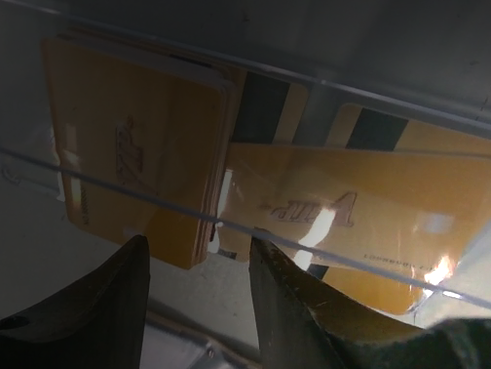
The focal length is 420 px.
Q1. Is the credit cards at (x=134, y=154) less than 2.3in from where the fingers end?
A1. Yes

